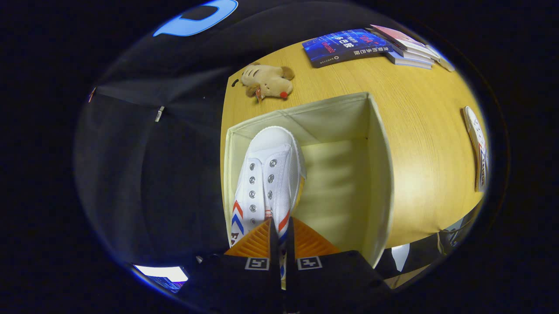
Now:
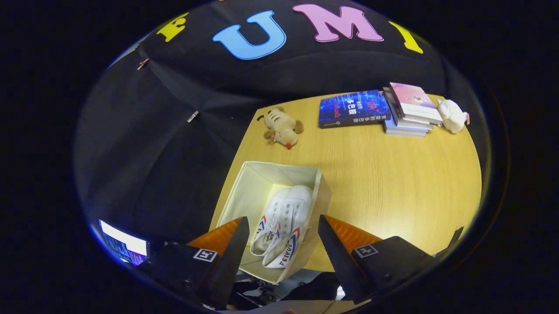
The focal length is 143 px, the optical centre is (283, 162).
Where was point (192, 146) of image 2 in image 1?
[172, 144]
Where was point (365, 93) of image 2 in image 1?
[351, 31]
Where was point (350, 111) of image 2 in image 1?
[346, 45]
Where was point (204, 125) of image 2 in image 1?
[175, 117]
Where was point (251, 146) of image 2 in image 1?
[235, 114]
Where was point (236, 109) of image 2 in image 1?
[204, 86]
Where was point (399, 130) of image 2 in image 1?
[407, 61]
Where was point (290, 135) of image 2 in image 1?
[281, 82]
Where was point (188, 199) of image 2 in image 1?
[194, 203]
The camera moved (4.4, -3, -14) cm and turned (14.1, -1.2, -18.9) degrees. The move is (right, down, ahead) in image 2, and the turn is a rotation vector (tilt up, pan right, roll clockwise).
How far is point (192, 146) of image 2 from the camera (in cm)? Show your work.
Match in image 1: (172, 144)
Lens distortion: too large to triangulate
Depth by eye ≈ 77.3 cm
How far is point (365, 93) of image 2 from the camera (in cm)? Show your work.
Match in image 1: (351, 31)
Lens distortion: too large to triangulate
Depth by eye ≈ 44.5 cm
